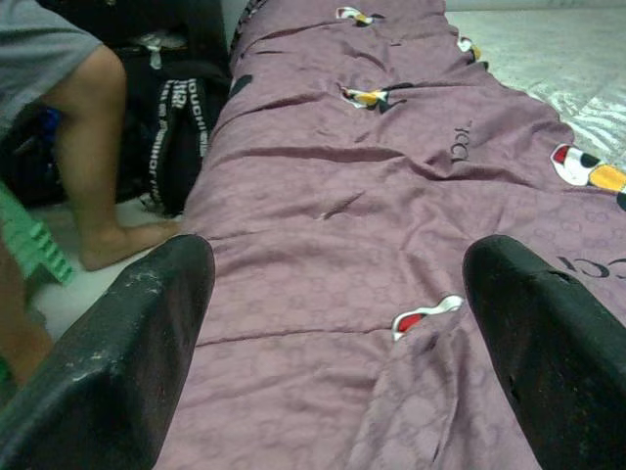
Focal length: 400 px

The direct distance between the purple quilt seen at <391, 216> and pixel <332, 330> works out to 141 millimetres.
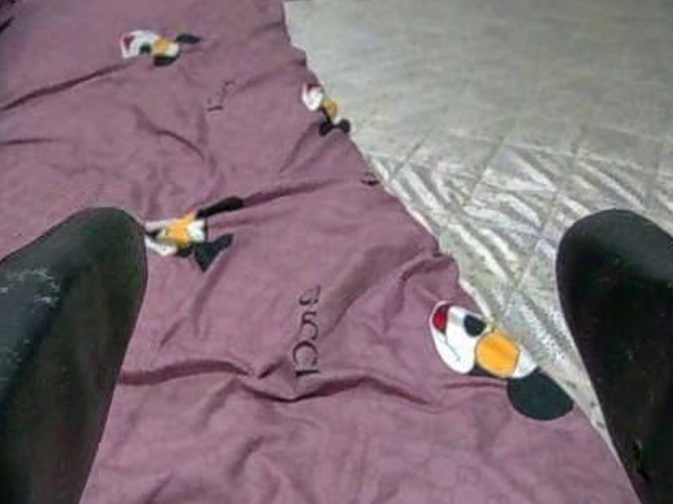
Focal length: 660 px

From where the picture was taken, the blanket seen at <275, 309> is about 567 millimetres away.
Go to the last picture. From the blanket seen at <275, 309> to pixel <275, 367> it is 61 millimetres.
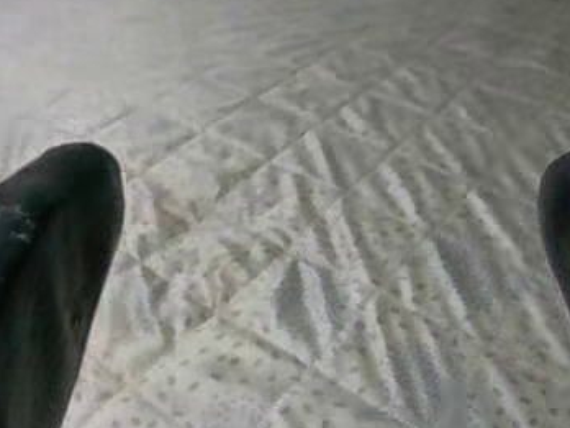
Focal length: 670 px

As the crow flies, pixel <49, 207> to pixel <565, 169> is 70 millimetres.
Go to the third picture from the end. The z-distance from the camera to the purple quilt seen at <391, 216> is 374 millimetres.
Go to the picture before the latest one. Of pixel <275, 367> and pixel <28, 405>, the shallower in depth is pixel <28, 405>.
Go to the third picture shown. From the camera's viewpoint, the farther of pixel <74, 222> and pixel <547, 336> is pixel <547, 336>.
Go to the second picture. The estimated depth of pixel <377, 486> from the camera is 444 millimetres.
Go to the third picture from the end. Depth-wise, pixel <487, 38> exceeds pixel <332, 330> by 679 millimetres.
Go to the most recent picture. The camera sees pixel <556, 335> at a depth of 540 millimetres.
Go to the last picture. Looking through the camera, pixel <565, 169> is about 95 millimetres away.
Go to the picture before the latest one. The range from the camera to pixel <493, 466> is 442 millimetres.
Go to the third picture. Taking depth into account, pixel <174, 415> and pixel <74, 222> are 434 millimetres apart.
